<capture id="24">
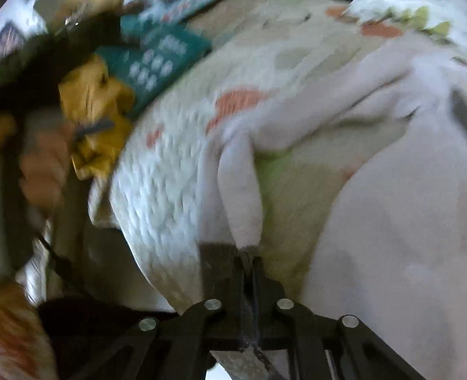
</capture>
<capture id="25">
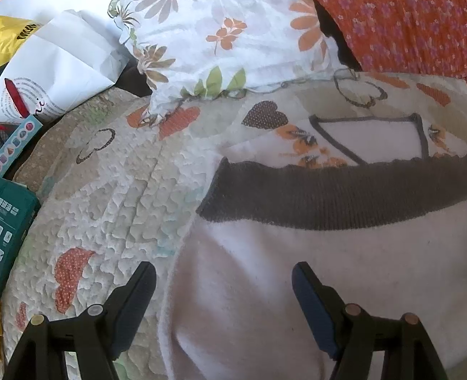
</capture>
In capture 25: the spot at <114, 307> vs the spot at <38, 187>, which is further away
spot at <38, 187>
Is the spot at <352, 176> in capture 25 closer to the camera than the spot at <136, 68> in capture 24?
yes
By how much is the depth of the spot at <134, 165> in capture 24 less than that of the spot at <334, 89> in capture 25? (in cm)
8.7
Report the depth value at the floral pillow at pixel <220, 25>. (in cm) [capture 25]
34.5
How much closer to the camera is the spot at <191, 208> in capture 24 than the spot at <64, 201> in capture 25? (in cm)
12.9
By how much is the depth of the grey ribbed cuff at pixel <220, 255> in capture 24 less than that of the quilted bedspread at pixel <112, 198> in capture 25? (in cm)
13.6
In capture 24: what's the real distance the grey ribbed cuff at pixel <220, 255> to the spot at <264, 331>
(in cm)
8.4
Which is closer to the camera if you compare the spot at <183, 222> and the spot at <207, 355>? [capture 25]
spot at <207, 355>
